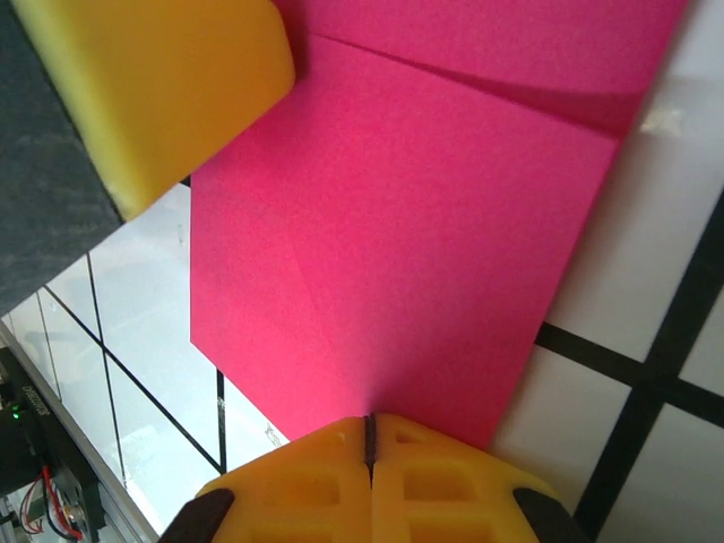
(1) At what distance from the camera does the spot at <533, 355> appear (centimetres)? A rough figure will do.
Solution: Roughly 7cm from the viewpoint.
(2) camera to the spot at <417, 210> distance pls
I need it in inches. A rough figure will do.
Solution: The spot at <417, 210> sits about 3in away.
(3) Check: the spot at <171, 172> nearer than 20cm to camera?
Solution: Yes.
